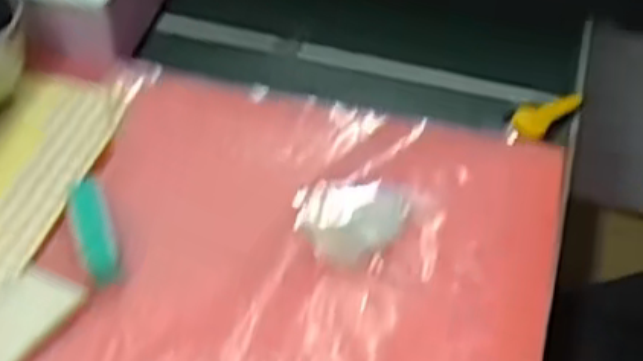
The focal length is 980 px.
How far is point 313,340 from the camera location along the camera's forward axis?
1.164ft

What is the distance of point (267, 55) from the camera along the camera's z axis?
0.474 metres

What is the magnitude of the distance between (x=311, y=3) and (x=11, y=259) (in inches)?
9.37

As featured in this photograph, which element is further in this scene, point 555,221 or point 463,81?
point 463,81

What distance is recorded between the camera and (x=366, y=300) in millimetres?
365

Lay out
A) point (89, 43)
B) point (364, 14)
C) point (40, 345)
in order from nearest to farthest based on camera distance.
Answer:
point (40, 345) < point (89, 43) < point (364, 14)

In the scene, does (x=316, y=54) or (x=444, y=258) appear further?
(x=316, y=54)

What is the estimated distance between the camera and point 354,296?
36.7 cm

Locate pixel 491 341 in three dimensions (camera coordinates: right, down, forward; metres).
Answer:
(0.062, 0.059, 0.357)

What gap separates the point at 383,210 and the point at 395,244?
14 millimetres

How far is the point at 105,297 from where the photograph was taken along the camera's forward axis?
0.363 m

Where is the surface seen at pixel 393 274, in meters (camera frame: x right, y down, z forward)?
(0.028, 0.036, 0.374)

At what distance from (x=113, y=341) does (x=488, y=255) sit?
14.5cm

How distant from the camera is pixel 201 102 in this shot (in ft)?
1.406

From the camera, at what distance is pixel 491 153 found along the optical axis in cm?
42.0

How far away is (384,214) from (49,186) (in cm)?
13.2

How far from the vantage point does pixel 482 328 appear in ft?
1.182

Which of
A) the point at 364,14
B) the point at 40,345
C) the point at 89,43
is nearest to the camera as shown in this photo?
the point at 40,345

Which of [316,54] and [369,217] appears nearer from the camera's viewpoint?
[369,217]

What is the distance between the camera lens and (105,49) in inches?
17.18

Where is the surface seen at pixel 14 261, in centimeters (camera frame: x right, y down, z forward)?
(-11.3, 3.0, 36.6)

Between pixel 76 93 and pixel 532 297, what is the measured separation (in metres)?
0.211

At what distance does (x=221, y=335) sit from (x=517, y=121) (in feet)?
0.545
